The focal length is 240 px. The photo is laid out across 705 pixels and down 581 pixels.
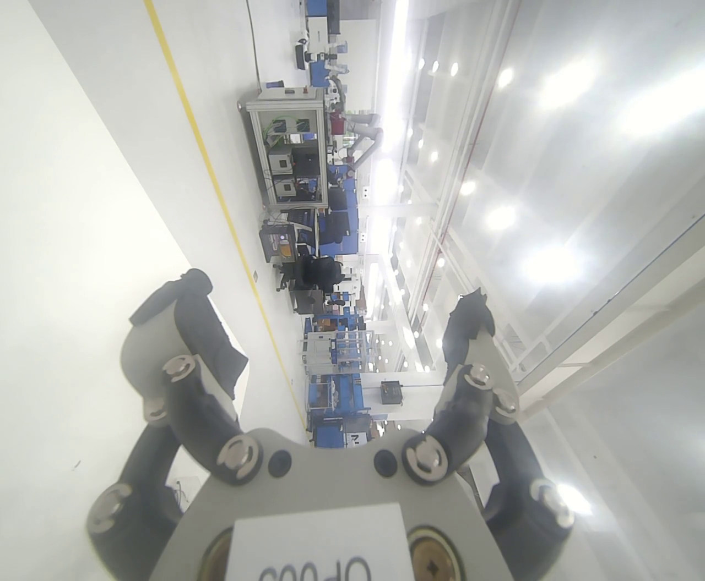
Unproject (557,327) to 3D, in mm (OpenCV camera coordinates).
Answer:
(2843, 500, 3192)

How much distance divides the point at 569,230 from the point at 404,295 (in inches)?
157.16

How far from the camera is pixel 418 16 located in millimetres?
4916

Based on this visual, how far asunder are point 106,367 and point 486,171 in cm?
543.3

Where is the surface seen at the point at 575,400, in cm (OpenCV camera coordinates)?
(321.8, 152.1, 334.3)

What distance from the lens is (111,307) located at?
1.195ft

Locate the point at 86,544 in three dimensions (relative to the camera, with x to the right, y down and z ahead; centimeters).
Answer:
(-33.2, 33.6, 32.2)

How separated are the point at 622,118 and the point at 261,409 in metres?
4.790

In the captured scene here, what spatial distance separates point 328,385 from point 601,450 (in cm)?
460.2

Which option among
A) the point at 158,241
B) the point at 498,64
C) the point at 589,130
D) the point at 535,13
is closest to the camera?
the point at 158,241

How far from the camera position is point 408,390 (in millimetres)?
6206

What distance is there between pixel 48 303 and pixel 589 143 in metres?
4.384

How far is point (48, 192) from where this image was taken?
285 mm

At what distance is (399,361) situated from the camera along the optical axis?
6753 mm

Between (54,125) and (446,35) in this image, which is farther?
(446,35)

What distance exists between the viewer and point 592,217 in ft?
9.058

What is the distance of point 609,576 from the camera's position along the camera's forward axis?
3.033m

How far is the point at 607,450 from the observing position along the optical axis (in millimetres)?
3010

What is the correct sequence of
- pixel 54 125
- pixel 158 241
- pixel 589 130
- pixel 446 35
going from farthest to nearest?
pixel 446 35 → pixel 589 130 → pixel 158 241 → pixel 54 125

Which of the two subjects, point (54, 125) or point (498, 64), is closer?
point (54, 125)

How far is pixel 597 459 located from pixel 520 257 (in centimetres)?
276.8

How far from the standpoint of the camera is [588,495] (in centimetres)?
325.4

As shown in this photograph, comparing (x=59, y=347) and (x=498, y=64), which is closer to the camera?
(x=59, y=347)
